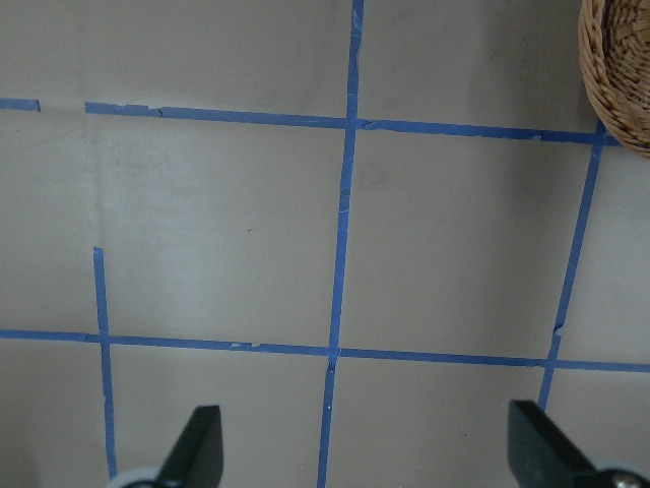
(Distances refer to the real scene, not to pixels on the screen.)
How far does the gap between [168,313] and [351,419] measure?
233 mm

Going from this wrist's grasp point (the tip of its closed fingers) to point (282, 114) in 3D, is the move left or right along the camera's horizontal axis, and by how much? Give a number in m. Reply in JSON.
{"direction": "left", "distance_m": 0.053}

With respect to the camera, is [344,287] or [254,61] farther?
[344,287]

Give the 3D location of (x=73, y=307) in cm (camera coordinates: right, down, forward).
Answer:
(-26.6, 6.7, 49.5)

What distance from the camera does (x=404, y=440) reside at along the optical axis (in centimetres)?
53.7

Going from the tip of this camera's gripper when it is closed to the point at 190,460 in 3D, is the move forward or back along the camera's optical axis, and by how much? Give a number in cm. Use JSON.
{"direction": "back", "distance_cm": 4.5}

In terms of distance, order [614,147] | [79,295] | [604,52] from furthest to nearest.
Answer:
[79,295] > [614,147] > [604,52]

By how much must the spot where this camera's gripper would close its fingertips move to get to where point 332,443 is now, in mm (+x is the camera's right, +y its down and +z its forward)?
(-6, 170, 379)

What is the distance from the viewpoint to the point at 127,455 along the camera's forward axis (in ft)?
1.788

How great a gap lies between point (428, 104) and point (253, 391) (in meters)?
0.351

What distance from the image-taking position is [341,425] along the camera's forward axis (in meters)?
0.532

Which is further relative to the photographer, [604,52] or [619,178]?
[619,178]

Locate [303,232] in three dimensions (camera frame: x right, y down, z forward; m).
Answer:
(-0.024, -0.012, 0.471)

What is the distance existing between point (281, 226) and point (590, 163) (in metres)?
0.304

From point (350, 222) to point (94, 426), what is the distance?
0.373m

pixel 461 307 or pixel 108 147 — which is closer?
pixel 108 147

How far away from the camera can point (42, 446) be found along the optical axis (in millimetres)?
543

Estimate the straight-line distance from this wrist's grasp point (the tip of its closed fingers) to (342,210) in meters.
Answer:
0.318

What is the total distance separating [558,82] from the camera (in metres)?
0.432

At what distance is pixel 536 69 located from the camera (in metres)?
0.429

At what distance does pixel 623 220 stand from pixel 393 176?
0.234 meters

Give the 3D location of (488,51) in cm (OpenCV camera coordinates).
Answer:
(14.5, -17.4, 42.5)

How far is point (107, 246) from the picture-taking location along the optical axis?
477mm

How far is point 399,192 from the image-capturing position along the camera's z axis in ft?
1.511

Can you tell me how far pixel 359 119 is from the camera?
44.2cm

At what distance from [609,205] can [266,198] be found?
1.107 feet

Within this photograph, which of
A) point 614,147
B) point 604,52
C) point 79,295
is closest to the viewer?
point 604,52
